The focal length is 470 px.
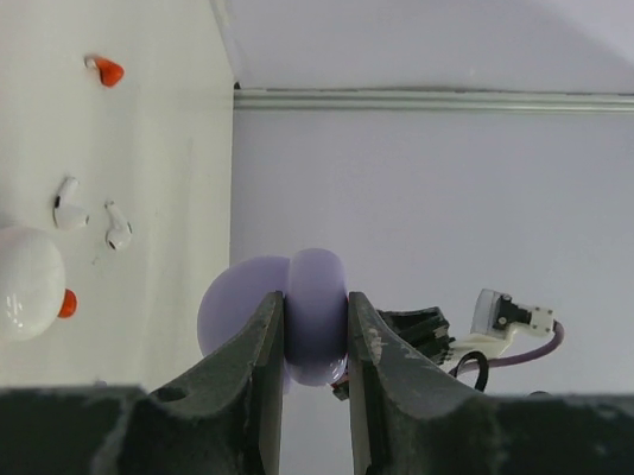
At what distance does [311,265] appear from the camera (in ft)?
0.480

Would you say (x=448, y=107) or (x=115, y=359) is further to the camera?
(x=448, y=107)

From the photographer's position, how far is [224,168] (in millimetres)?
750

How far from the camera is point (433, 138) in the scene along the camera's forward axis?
2.947 feet

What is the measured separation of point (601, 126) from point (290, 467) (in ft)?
2.893

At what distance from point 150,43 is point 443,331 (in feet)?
1.117

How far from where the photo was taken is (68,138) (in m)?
0.263

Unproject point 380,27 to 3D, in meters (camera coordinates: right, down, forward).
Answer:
(0.097, -0.322, 0.708)

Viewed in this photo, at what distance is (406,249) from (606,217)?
39.7cm

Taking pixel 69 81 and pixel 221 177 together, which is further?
pixel 221 177

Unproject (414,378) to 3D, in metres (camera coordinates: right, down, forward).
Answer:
(0.017, 0.025, 0.081)

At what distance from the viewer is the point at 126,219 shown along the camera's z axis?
32.1 cm

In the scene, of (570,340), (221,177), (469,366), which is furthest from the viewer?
(570,340)

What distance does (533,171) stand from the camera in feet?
2.926

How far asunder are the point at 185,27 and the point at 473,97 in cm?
58.9

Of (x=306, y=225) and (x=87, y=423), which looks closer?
(x=87, y=423)

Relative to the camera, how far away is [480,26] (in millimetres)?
706

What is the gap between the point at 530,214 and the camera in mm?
881

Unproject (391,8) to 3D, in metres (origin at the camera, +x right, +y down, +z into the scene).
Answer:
(0.107, -0.329, 0.663)

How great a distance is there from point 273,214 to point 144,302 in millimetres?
507

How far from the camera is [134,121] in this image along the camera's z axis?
1.192ft

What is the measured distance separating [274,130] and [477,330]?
647mm

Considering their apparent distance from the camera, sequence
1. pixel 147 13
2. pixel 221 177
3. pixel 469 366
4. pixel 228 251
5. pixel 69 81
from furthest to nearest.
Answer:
pixel 228 251
pixel 221 177
pixel 147 13
pixel 469 366
pixel 69 81
